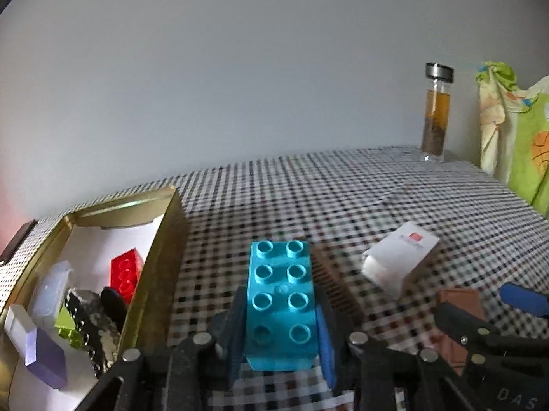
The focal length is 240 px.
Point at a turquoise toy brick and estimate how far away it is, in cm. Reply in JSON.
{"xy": [281, 321], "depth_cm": 9.5}
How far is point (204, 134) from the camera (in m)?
0.39
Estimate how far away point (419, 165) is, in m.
0.39
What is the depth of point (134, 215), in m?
0.26
